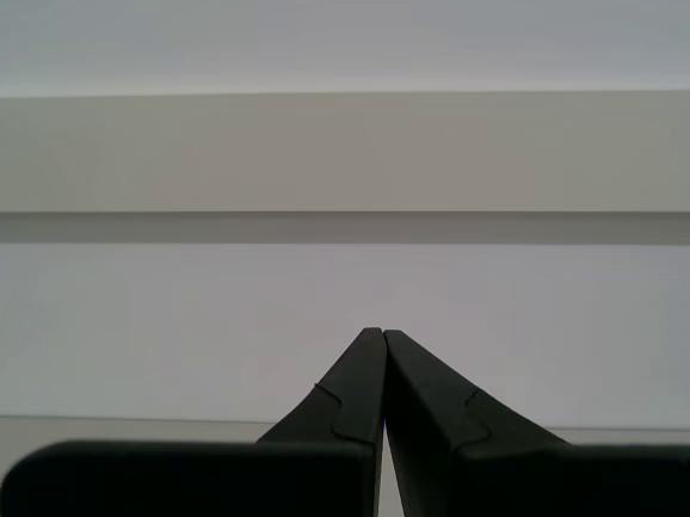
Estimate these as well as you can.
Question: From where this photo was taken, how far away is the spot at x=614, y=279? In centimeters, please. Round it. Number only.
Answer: 53

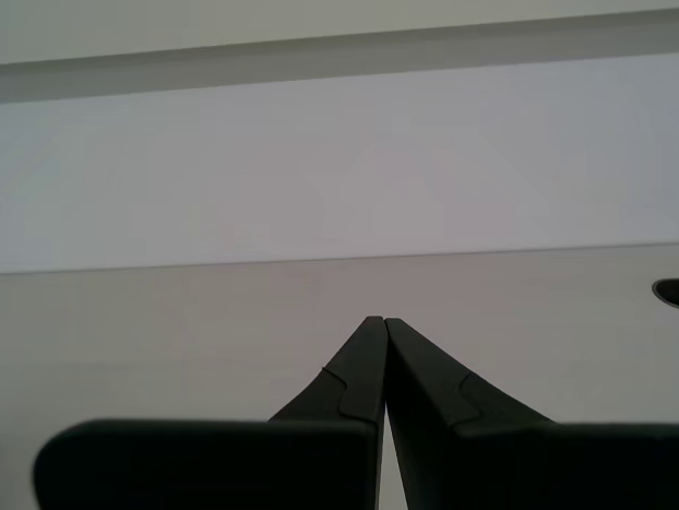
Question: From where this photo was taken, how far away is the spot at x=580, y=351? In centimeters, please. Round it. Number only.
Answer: 42

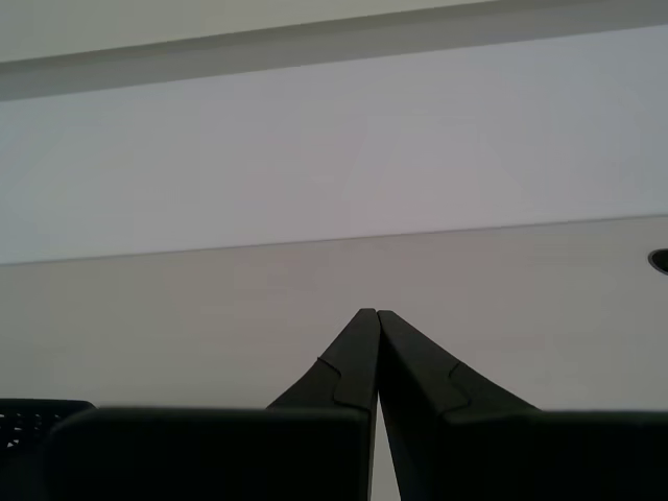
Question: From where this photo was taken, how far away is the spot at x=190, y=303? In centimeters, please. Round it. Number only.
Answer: 52

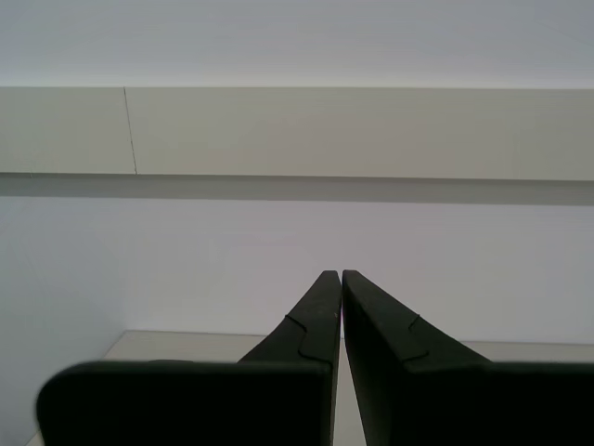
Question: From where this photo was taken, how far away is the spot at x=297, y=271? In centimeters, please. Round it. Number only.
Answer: 57

